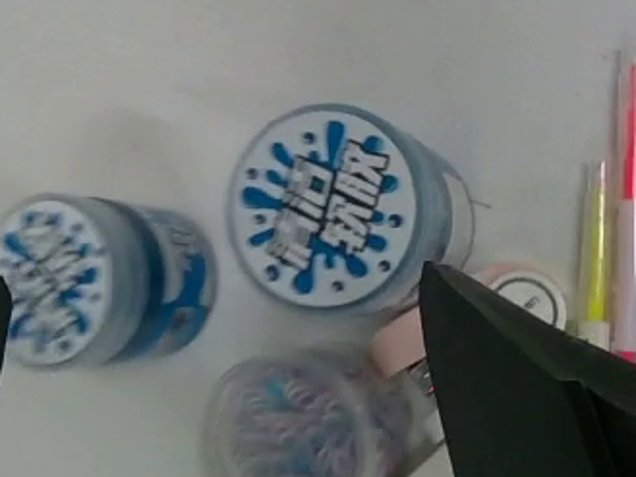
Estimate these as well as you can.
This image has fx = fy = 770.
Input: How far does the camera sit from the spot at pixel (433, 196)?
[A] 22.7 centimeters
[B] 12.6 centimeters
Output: A
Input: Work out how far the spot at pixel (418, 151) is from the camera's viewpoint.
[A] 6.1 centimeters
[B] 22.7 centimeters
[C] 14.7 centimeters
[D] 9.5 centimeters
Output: B
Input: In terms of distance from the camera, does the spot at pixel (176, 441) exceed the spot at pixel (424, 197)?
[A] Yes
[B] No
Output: A
